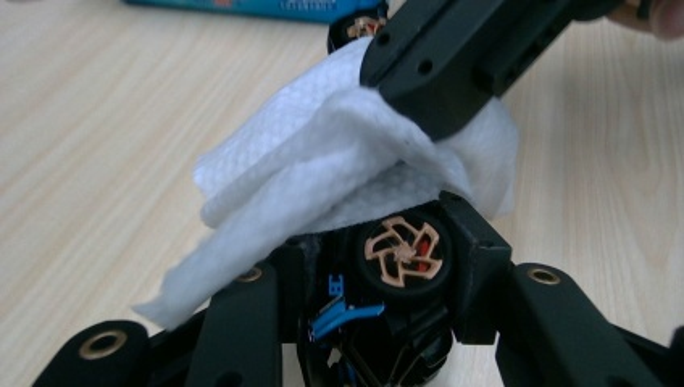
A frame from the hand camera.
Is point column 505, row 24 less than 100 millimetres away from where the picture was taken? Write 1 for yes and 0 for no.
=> 1
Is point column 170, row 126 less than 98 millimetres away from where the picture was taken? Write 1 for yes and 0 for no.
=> 0
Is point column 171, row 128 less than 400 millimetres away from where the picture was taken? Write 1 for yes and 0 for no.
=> 1
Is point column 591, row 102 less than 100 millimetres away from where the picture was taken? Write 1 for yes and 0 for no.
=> 0
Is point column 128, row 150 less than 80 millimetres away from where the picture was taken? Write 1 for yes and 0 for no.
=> 0
